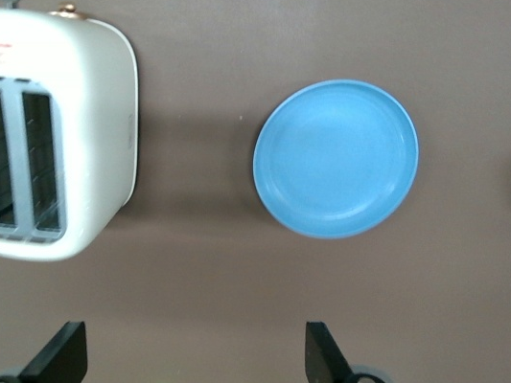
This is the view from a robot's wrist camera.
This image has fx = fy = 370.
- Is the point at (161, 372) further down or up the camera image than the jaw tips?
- Down.
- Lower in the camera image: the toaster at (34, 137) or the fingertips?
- The fingertips.
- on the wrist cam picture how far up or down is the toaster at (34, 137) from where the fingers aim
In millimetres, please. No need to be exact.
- Up: 93 mm.
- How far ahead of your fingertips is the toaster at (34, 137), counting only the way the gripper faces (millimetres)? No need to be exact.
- 170 mm.
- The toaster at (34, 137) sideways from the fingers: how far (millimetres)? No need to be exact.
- Left: 154 mm.
